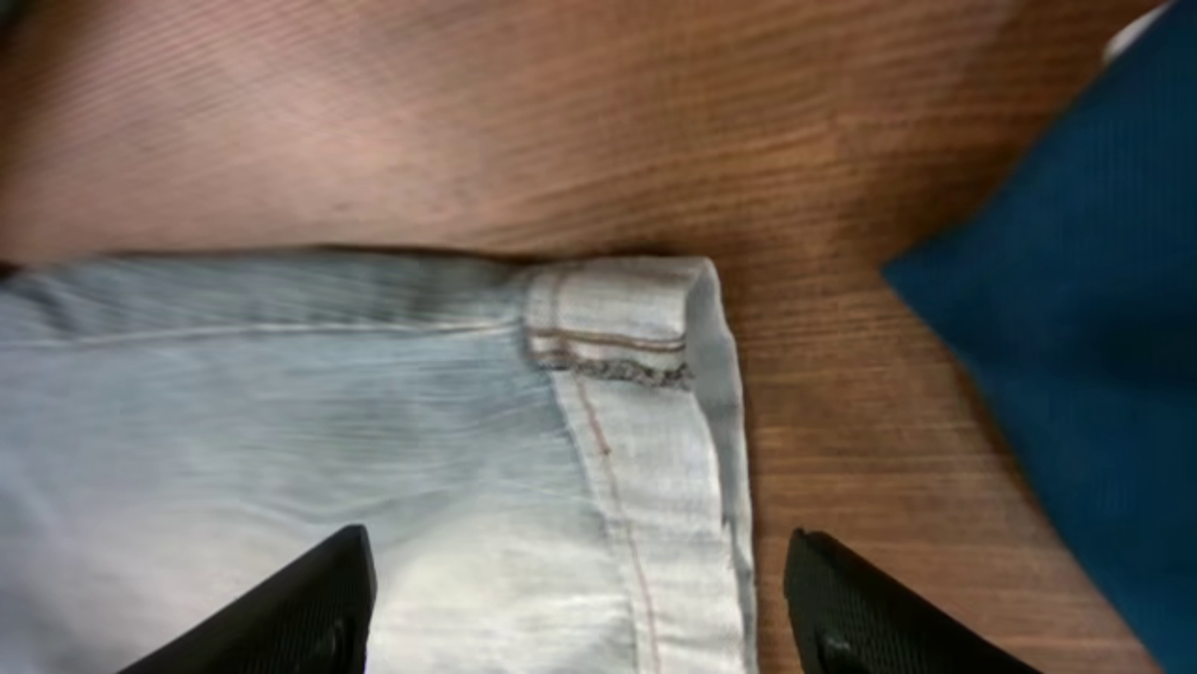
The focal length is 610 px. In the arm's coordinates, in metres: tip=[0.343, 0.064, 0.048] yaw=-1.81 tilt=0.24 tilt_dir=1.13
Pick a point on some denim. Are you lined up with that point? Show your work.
Denim: at (259, 399)
Spot straight below the gripper: (647, 401)
Gap right in the picture ≈ -0.121 m
Gap up in the picture ≈ -0.020 m
Picture right, in the arm's axes = (cos(yaw), sin(yaw)) = (cos(-1.81), sin(-1.81)) = (-0.237, -0.972)
Picture up, in the arm's axes = (-sin(yaw), cos(yaw)) = (0.972, -0.237)
Move = gap right × picture right + gap up × picture up = -0.121 × (-0.237, -0.972) + (-0.020) × (0.972, -0.237) = (0.009, 0.122) m
New position = tip + move = (0.343, 0.064) + (0.009, 0.122) = (0.352, 0.186) m
Distance to move = √(0.009² + 0.122²) = 0.122 m
Lined up (within 0.02 m)? 0.122 ≥ 0.02, so no
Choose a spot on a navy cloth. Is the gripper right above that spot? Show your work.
Navy cloth: at (1053, 289)
Spot straight below the gripper: (647, 401)
Gap right in the picture ≈ 0.074 m
Gap up in the picture ≈ 0.035 m
Picture right, in the arm's axes = (cos(yaw), sin(yaw)) = (cos(-1.81), sin(-1.81)) = (-0.237, -0.972)
Picture up, in the arm's axes = (-sin(yaw), cos(yaw)) = (0.972, -0.237)
Move = gap right × picture right + gap up × picture up = 0.074 × (-0.237, -0.972) + 0.035 × (0.972, -0.237) = (0.016, -0.080) m
New position = tip + move = (0.343, 0.064) + (0.016, -0.080) = (0.359, -0.016) m
Distance to move = √(0.016² + (-0.080)²) = 0.082 m
Lined up (within 0.02 m)? 0.082 ≥ 0.02, so no
